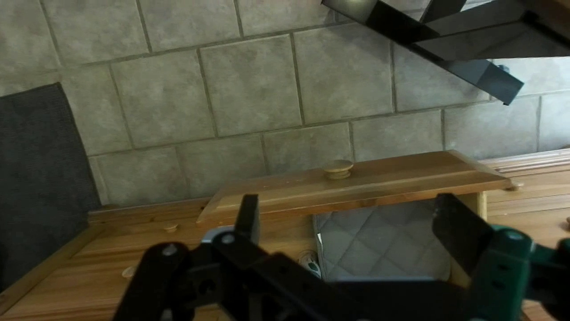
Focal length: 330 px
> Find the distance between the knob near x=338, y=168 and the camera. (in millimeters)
Approx. 437 mm.
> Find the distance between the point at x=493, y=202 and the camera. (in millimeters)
Approx. 812 mm.
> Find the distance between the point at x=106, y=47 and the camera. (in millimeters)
Approx. 1069 mm.
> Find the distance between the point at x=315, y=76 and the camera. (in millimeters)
Approx. 1034 mm.
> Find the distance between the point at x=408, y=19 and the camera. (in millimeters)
Approx. 888 mm.
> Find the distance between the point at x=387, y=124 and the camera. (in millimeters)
Approx. 1058 mm.
